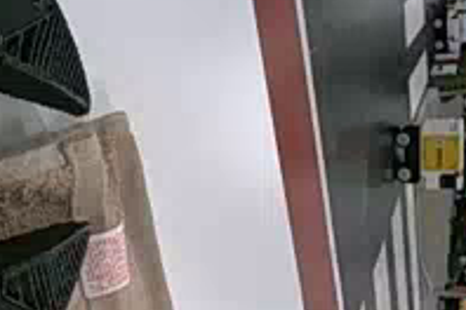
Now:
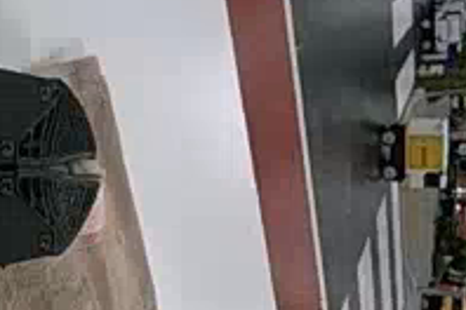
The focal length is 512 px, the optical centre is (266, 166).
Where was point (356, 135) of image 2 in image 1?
[370, 137]
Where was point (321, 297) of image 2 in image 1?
[338, 304]
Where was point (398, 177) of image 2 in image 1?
[413, 178]
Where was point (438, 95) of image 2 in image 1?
[452, 94]
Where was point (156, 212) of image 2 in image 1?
[186, 263]
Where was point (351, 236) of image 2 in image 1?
[367, 240]
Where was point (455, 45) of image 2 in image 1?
out of view
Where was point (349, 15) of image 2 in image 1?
[362, 16]
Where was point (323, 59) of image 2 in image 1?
[336, 62]
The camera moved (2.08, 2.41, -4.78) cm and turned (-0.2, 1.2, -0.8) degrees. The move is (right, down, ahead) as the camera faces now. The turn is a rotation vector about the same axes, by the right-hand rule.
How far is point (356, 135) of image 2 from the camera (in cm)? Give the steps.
Match in image 1: (370, 137)
Lens distortion: small
With the camera's turn undone = (370, 137) rotated by (0.2, -1.2, 0.8) degrees = (359, 137)
Disparity in x = 359 − 356 = 3 px, too small to triangulate
Estimated depth ≈ 456.4 cm
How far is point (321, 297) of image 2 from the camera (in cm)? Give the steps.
Match in image 1: (338, 304)
Lens distortion: small
With the camera's turn undone = (338, 304) rotated by (0.2, -1.2, 0.8) degrees = (325, 303)
Disparity in y = 303 − 297 = 6 px, too small to triangulate
Estimated depth ≈ 363.4 cm
